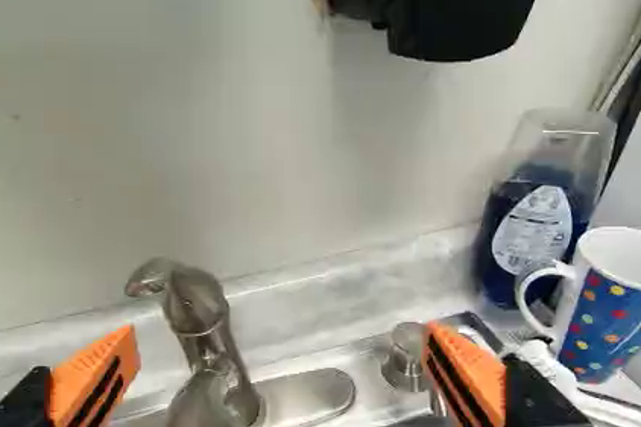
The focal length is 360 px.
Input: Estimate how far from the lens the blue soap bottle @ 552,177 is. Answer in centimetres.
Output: Approximately 32 cm.
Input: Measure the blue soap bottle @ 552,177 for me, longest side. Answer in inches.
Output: Approximately 8 in.
